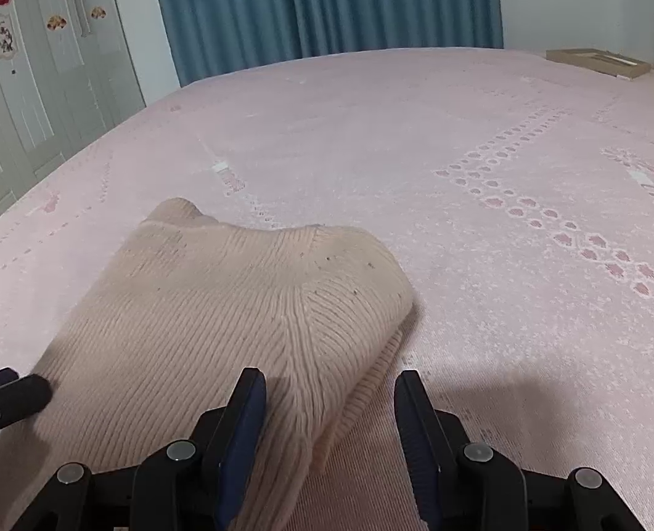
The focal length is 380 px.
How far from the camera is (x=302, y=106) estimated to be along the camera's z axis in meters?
0.693

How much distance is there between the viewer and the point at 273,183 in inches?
16.80

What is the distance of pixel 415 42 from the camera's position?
1737mm

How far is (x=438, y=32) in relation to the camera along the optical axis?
5.505ft

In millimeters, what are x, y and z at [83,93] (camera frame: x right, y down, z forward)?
(-1387, -999, 1685)

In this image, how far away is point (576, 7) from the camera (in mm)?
1355

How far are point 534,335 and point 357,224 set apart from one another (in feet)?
0.584

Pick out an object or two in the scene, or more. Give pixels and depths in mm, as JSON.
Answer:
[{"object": "flat box", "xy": [601, 62], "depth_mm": 837}, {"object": "pink bedspread", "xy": [540, 235], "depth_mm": 280}]

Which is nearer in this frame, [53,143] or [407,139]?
[407,139]

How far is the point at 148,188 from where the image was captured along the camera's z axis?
0.499 meters

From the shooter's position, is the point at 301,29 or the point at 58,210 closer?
the point at 58,210

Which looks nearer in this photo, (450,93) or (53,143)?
(450,93)

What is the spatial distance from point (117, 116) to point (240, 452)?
250.9 cm

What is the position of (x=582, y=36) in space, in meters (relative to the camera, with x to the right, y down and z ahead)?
(1.385, -1.278, 1.446)

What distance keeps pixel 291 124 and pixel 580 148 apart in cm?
44.6

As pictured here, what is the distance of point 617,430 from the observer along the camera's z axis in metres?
0.141

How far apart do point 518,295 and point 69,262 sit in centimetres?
45.9

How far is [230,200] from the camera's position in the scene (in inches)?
16.15
